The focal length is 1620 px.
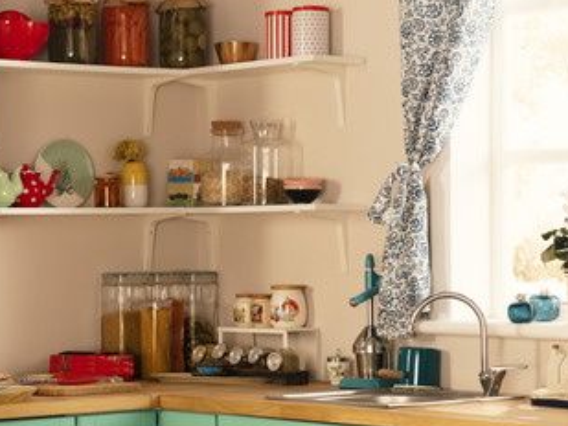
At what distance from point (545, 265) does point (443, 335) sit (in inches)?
14.5

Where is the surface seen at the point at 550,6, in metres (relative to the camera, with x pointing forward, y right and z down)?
(4.56, 0.75, -0.58)

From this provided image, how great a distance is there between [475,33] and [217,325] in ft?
4.59

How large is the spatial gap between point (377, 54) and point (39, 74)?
1.08 meters

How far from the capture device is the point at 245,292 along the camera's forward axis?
5243mm

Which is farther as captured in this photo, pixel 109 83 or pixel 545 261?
pixel 109 83

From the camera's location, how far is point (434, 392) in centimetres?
443

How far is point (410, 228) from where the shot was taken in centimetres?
458

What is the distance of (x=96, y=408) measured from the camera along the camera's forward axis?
4.46 meters

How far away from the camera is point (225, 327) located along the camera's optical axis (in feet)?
16.7

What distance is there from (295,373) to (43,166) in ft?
3.41

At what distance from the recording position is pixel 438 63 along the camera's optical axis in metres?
4.54

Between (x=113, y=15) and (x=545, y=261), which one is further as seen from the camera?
(x=113, y=15)

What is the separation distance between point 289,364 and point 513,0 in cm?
127

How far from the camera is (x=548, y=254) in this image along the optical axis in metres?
4.29

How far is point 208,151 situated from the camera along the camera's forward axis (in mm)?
5354

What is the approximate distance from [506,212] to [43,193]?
1422 millimetres

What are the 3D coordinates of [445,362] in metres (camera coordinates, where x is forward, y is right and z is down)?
(4.61, 0.46, 0.43)

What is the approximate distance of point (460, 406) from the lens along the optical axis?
4.10 metres

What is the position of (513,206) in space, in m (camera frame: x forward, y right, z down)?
(4.68, 0.66, -0.02)
